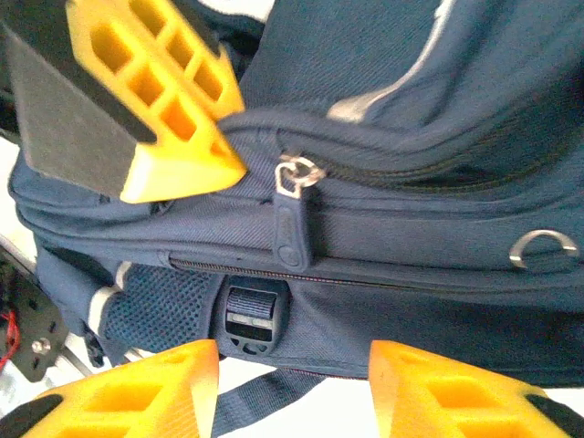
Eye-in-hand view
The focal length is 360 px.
1. Pixel [21, 200] or pixel [176, 55], which one's closer? Tell me briefly.
It looks like pixel [176, 55] is nearer.
2. Pixel [188, 151] or pixel [442, 380], which one's closer? Tell me briefly.
It looks like pixel [442, 380] is nearer.
3. Pixel [565, 267] or pixel [255, 293], which one's closer? Tell me briefly.
It looks like pixel [565, 267] is nearer.
4. Tell me the distance from the viewpoint to pixel [202, 390]. Report lengths in millimeters. Roughly is fine. Tell me briefly.
I'd say 78mm.
